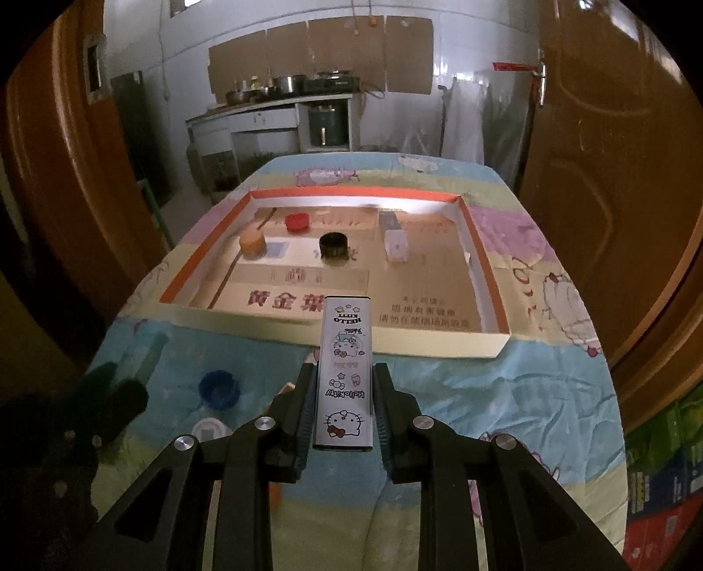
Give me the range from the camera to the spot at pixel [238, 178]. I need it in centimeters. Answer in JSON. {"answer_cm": 174.4}
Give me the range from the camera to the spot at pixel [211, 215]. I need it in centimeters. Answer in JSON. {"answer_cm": 38.3}
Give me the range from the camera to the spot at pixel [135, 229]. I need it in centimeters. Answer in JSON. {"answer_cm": 26.1}
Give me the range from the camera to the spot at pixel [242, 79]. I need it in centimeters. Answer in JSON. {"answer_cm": 151.0}
